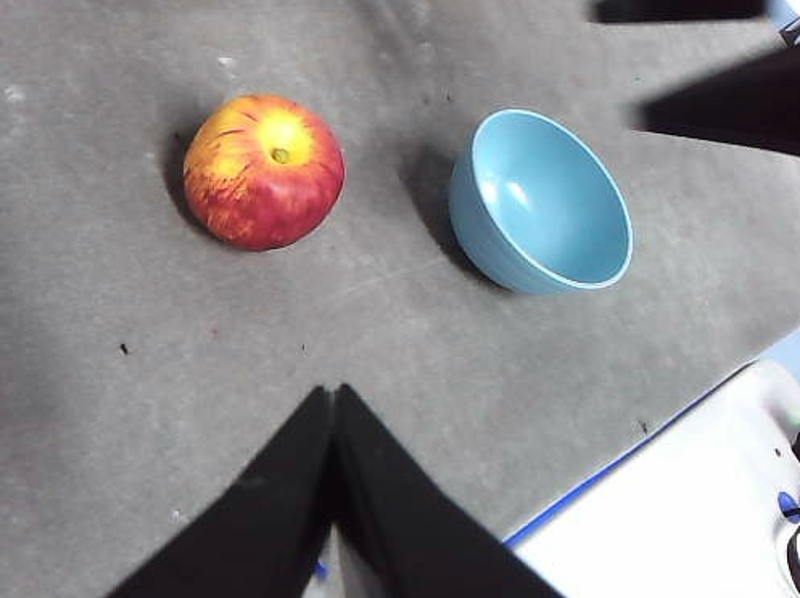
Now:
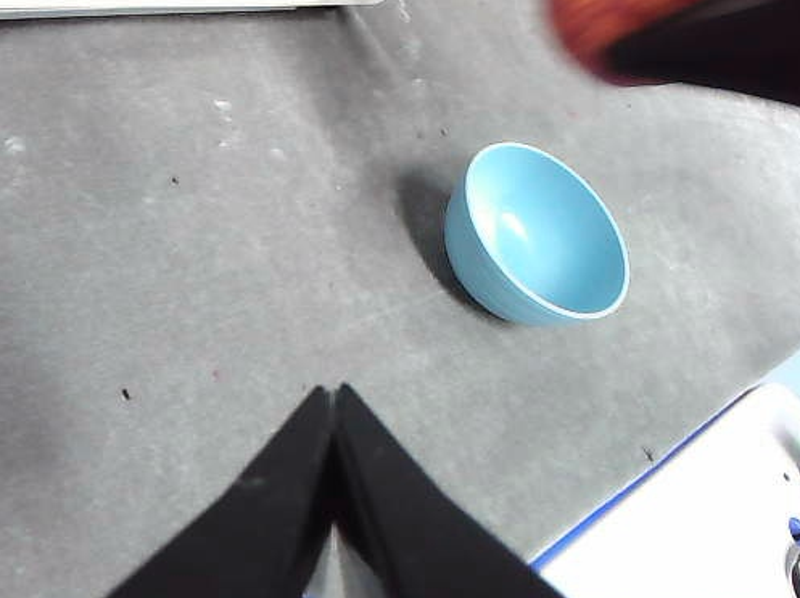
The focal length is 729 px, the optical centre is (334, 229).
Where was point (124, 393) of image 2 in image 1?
[123, 347]
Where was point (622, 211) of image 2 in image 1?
[626, 184]
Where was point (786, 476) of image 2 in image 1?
[777, 451]
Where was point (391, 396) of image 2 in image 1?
[390, 360]
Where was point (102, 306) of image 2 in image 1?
[101, 260]
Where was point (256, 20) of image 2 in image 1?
out of view
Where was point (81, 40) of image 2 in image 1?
out of view
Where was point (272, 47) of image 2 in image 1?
[279, 4]
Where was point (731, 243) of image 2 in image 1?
[733, 220]
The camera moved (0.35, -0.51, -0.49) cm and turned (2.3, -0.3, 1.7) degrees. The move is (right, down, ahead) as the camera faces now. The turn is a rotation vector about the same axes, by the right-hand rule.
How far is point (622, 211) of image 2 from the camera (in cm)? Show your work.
Match in image 1: (626, 184)
Lens distortion: small
Without the rotation = (626, 184) rotated by (-2.3, 0.3, -1.7) degrees = (629, 205)
Shift in x = 629 - 622 = 7 px, too small to triangulate
Depth ≈ 59.0 cm
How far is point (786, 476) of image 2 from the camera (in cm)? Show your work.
Match in image 1: (777, 451)
Lens distortion: small
Without the rotation = (777, 451) rotated by (-2.3, 0.3, -1.7) degrees = (795, 471)
Shift in x = 795 - 786 = 9 px, too small to triangulate
Depth ≈ 50.8 cm
